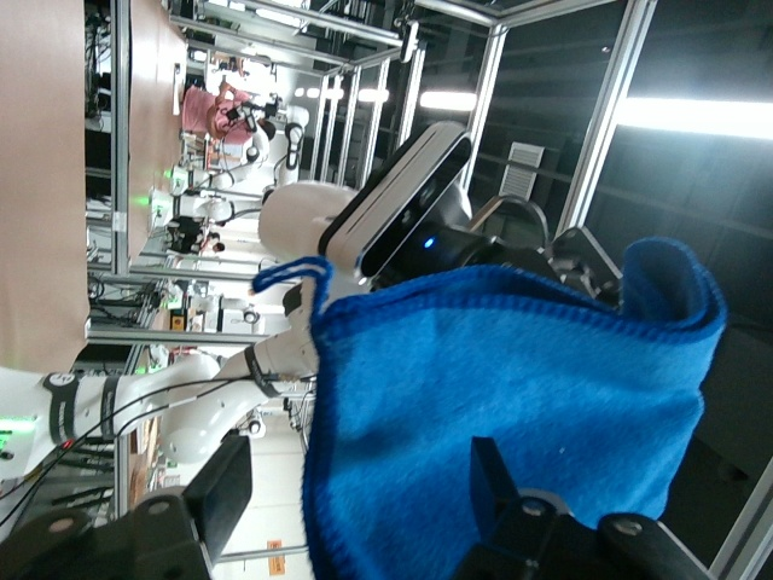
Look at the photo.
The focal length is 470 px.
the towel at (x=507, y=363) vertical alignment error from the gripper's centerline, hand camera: 3.8 cm up
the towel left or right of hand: right
